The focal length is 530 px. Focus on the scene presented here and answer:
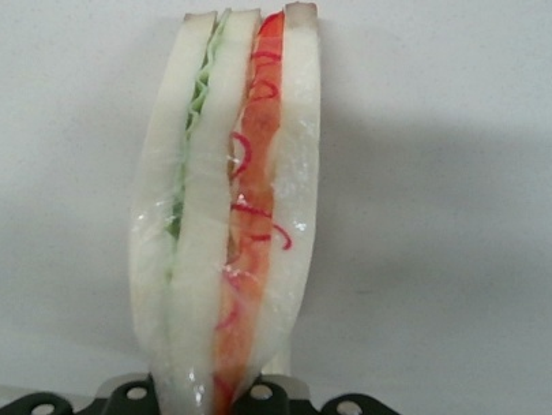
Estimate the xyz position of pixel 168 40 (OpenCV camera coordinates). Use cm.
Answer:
(-4.1, -6.4, 19.7)

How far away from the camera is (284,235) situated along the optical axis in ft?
0.427

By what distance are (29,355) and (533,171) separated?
235 mm

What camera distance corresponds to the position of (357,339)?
0.239 m

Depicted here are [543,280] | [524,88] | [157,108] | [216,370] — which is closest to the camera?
[216,370]

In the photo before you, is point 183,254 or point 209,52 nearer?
point 183,254

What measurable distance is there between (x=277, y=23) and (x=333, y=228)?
0.088 meters

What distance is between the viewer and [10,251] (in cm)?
22.6

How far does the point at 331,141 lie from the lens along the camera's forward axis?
20.9 centimetres

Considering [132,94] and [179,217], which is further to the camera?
[132,94]

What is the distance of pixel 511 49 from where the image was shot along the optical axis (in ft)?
0.647

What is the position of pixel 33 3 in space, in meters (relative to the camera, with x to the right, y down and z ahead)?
(-0.092, -0.077, 0.192)

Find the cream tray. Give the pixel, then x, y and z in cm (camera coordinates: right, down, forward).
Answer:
(496, 119), at (8.5, -3.4, 20.6)

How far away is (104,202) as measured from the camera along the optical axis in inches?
8.61

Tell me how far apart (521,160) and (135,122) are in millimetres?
153

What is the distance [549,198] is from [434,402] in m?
0.105

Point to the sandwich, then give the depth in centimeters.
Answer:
[228, 216], 12.9 centimeters

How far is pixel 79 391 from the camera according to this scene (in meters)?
0.251

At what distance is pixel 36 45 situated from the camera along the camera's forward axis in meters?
0.197
